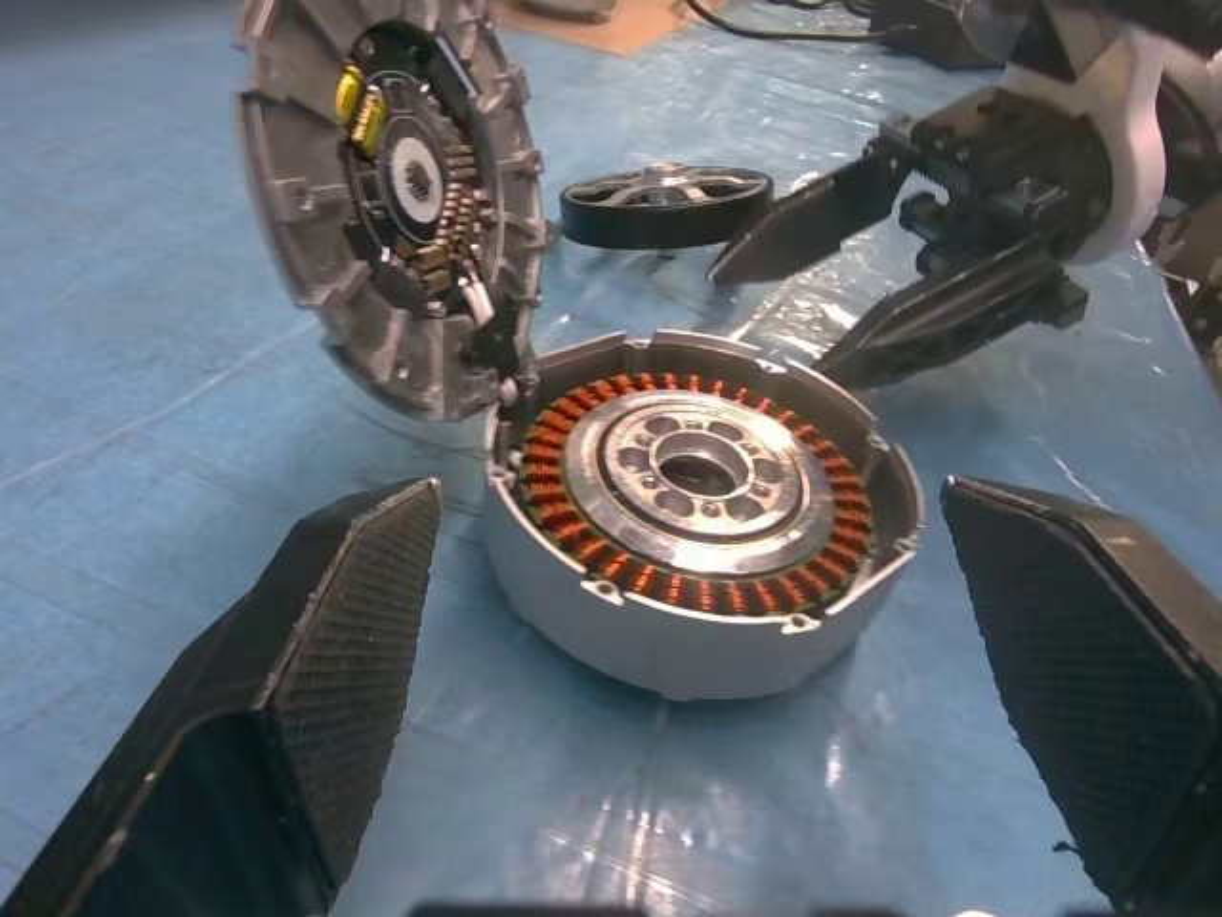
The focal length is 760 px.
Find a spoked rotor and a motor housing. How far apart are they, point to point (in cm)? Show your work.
Spoked rotor: pixel (669, 201), depth ≈ 26.8 cm
Motor housing: pixel (699, 518), depth ≈ 14.5 cm
Gap in the image plane ≈ 10.3 cm
Depth gap = 26.8 - 14.5 = 12.3 cm
Total distance = sqrt(gap in the image plane^2 + depth gap^2) = sqrt(10.3^2 + 12.3^2) = 16.0 cm
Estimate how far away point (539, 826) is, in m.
0.13
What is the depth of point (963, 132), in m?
0.22
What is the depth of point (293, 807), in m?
0.06
